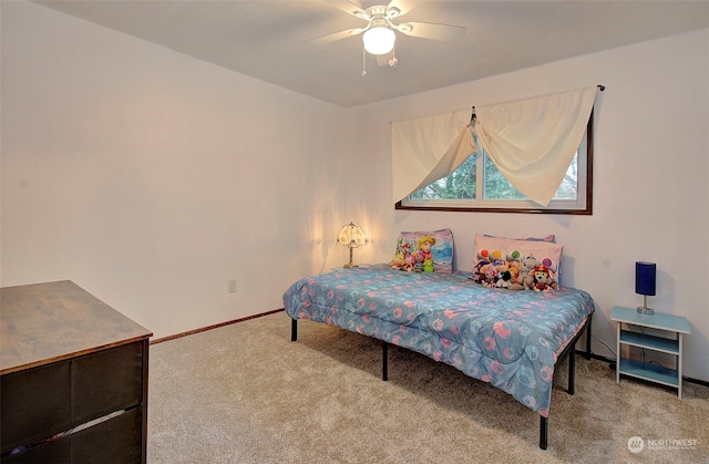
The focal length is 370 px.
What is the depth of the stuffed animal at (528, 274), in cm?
285.7
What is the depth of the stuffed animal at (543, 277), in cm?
276.9
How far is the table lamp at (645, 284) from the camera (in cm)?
247.9
